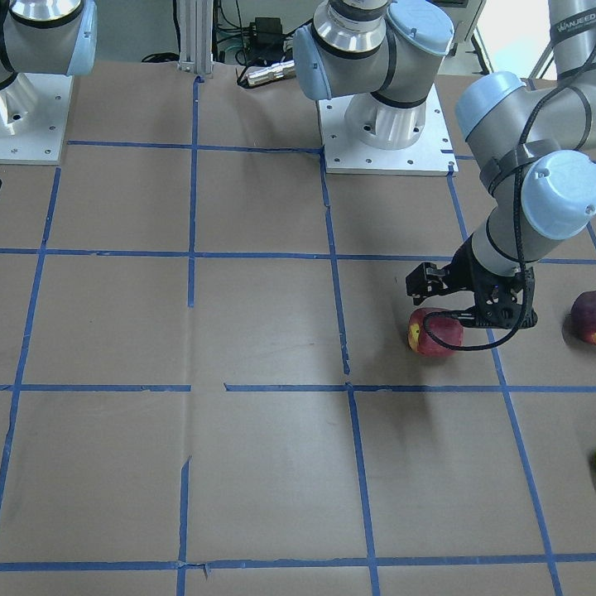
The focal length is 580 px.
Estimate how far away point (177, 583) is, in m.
0.723
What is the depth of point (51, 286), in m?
0.931
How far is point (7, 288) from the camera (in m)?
0.922
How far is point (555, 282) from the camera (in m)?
0.983
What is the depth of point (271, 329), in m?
0.907
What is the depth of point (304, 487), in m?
0.790
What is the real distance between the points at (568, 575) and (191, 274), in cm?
67.6
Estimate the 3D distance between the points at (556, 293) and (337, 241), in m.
0.372
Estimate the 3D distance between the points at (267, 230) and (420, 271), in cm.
31.7
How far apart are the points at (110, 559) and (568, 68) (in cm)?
79.3
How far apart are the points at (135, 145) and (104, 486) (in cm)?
62.8
